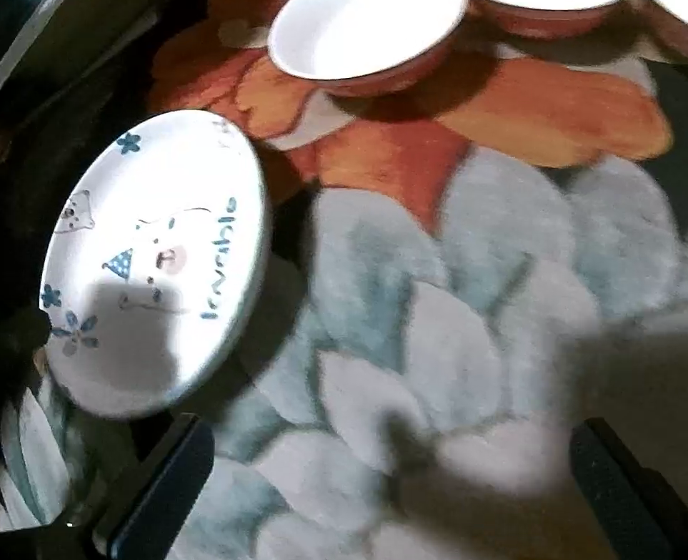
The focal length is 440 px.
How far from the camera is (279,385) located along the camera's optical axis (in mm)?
212

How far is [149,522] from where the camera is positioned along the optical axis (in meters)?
0.074

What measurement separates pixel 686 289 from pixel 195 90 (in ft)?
1.129

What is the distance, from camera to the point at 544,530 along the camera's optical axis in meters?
0.152

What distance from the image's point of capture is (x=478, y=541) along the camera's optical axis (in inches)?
6.30

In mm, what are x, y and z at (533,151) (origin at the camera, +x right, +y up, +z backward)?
(94, 67, -202)

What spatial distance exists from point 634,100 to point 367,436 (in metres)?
0.227

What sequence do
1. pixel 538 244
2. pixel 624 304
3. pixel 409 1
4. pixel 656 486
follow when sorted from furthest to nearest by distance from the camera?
pixel 409 1 > pixel 538 244 > pixel 624 304 > pixel 656 486

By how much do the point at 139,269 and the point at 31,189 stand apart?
238 mm

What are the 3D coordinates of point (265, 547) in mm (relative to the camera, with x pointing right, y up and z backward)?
(-42, -133, -189)

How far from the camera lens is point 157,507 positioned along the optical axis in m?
0.079

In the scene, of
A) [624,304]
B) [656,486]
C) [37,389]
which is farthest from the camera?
[37,389]

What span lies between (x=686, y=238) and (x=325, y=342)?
0.185m

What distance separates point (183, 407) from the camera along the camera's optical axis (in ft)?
0.751

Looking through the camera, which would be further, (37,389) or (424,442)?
(37,389)

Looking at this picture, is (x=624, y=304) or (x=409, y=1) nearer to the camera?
(x=624, y=304)

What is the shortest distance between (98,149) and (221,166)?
0.561 ft

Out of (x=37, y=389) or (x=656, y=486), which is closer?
(x=656, y=486)

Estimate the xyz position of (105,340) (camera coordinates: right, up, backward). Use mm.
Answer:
(-155, -37, -252)

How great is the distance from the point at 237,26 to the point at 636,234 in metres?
0.328

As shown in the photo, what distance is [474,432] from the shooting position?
0.577 ft

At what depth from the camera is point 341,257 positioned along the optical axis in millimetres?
221

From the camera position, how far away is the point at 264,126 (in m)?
0.267
